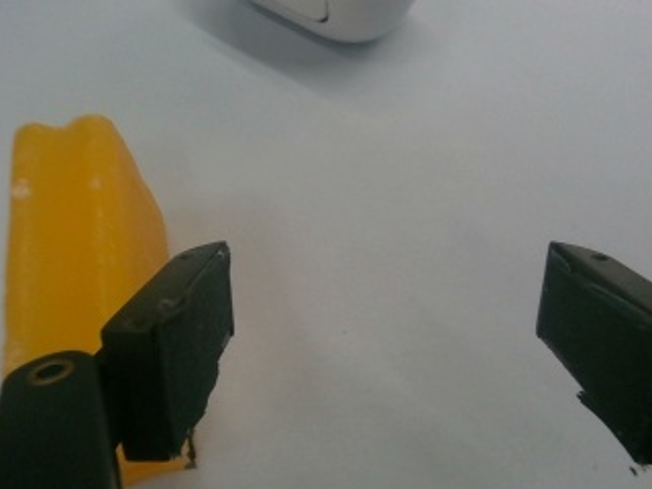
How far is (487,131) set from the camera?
0.231 meters

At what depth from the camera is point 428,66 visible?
0.254 meters

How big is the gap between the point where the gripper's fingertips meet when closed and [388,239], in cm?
8.9

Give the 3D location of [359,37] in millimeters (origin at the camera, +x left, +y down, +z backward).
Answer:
(-18, -111, -236)

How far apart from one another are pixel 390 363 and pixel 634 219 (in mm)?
141

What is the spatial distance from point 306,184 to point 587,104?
0.167 meters

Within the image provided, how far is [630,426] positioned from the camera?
70mm

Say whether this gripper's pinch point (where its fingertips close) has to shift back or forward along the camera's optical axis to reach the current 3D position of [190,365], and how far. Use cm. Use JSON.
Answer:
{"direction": "back", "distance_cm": 3.4}

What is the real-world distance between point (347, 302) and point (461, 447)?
0.228ft

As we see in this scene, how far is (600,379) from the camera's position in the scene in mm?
77

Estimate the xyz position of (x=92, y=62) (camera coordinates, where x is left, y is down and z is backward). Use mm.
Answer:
(130, -102, -253)

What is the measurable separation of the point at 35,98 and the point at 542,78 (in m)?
0.281

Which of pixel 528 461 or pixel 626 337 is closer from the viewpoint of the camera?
pixel 626 337

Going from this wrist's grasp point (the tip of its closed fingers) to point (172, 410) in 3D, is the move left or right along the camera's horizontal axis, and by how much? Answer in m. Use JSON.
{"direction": "left", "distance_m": 0.039}

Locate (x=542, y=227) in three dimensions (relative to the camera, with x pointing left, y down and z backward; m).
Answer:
(-0.102, -0.008, -0.202)

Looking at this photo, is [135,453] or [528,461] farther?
[528,461]

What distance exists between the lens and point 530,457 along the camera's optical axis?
0.157 m

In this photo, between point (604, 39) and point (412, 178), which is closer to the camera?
point (412, 178)

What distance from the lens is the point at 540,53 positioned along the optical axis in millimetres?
261

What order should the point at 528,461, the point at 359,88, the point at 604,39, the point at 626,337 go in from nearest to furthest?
the point at 626,337 → the point at 528,461 → the point at 359,88 → the point at 604,39

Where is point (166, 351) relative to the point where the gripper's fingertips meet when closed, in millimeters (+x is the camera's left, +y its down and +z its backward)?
(39, 8, 42)

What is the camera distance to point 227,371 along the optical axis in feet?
0.563

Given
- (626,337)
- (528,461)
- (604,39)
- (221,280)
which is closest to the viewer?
(626,337)

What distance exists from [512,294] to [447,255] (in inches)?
1.26

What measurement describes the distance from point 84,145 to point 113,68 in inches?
5.39

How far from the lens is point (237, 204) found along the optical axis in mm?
207

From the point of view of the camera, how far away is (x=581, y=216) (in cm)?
20.5
